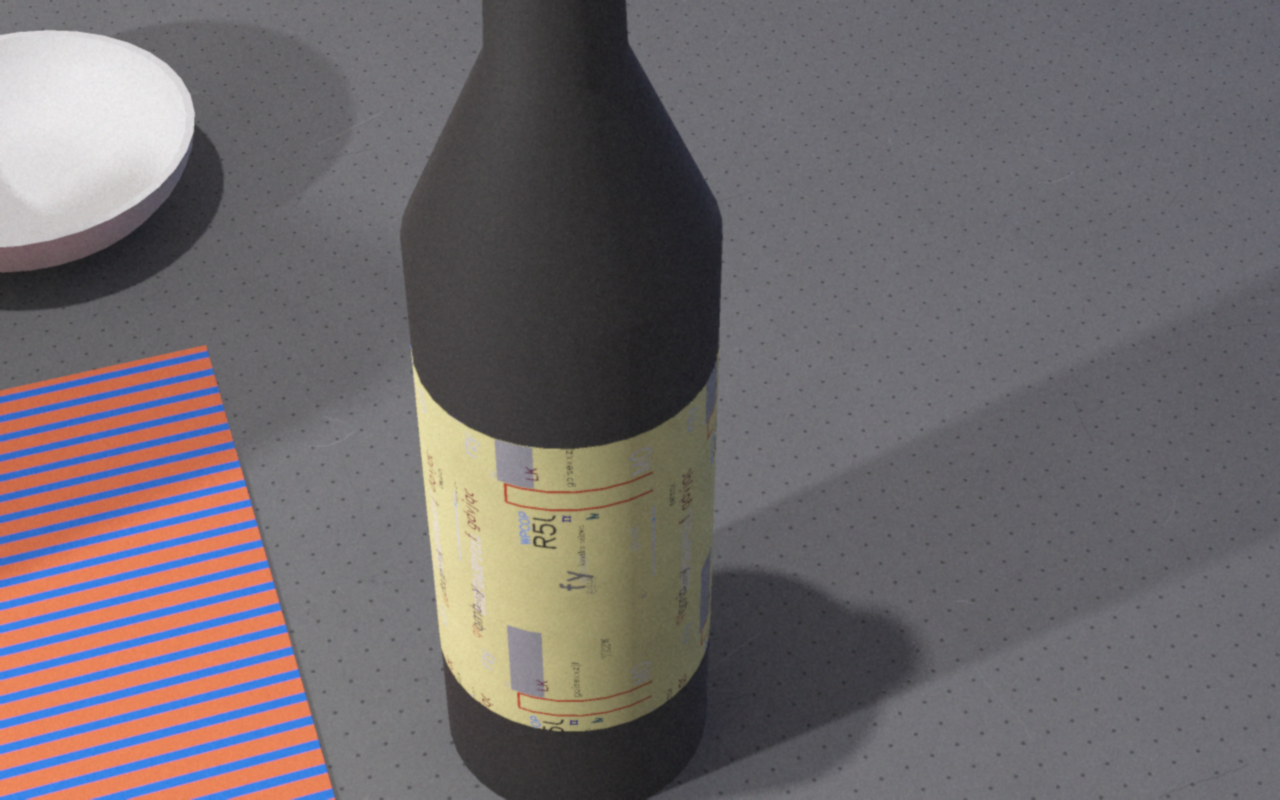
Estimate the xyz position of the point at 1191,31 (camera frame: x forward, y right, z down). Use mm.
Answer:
(894, 221, -148)

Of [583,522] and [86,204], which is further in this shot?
[86,204]

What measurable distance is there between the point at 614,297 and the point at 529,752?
168mm

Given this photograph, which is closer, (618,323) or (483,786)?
(618,323)

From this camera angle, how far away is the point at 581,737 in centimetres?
60.3

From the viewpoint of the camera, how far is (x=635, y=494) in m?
0.540

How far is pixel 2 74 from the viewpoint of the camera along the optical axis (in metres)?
0.839

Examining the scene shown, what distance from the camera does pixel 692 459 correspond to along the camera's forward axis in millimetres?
549

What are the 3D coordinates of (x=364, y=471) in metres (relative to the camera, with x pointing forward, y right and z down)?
(0.723, -0.089, 0.023)

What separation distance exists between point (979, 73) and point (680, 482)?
14.85 inches

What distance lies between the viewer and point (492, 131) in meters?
0.485

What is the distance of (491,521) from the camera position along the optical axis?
0.548 metres

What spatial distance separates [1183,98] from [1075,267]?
0.113 meters

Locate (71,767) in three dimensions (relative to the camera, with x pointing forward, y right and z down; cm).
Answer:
(64.0, -16.3, 10.6)

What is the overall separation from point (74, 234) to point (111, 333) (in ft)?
0.122

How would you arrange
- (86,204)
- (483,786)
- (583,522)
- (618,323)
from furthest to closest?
(86,204) → (483,786) → (583,522) → (618,323)

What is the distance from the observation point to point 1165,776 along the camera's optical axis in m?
0.639

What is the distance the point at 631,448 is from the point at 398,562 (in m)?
0.187

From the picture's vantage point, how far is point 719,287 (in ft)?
1.736

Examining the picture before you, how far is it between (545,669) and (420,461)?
0.159 meters

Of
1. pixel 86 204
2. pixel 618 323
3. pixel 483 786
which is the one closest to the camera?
pixel 618 323

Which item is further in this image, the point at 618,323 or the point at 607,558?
the point at 607,558

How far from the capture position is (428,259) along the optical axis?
0.507 metres
